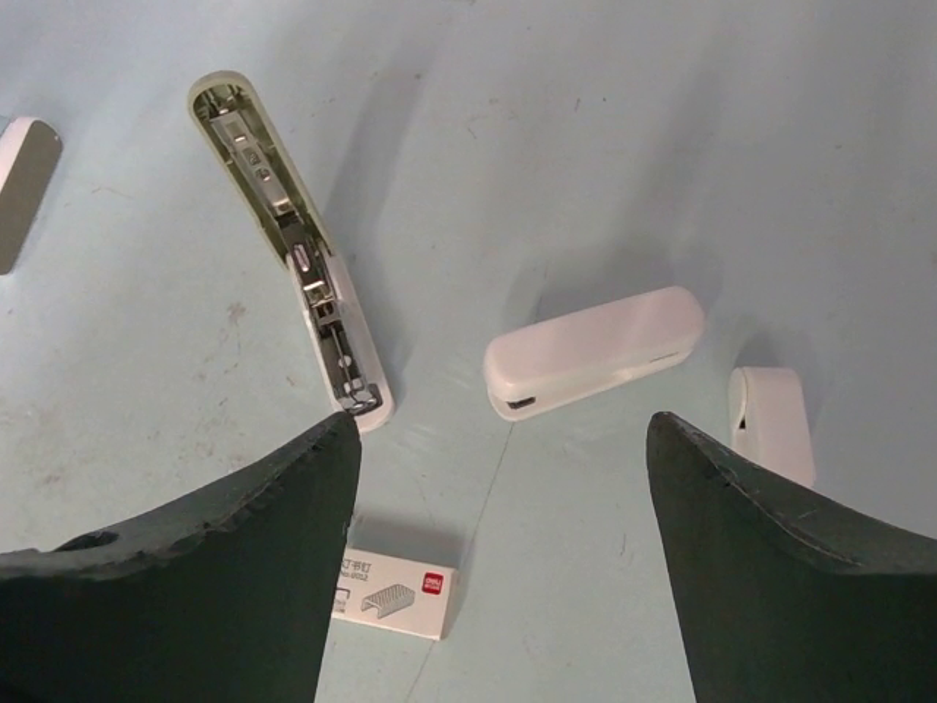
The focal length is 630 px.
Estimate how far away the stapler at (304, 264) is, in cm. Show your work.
True size ≈ 17.2 cm
Opposite edges: (212, 74), (381, 423)
Size in pixels = sqrt((381 - 212)^2 + (423 - 74)^2) = 388 px
Distance = focal length * true size / size in pixels = 630 * 17.2 / 388 = 27.9 cm
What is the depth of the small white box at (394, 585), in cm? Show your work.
True size ≈ 2.9 cm
Opposite edges: (386, 628), (400, 559)
Size in pixels = sqrt((400 - 386)^2 + (628 - 559)^2) = 70 px
Distance = focal length * true size / size in pixels = 630 * 2.9 / 70 = 26.1 cm
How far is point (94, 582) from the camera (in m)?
0.056
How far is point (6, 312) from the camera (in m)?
0.363
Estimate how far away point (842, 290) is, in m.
0.327
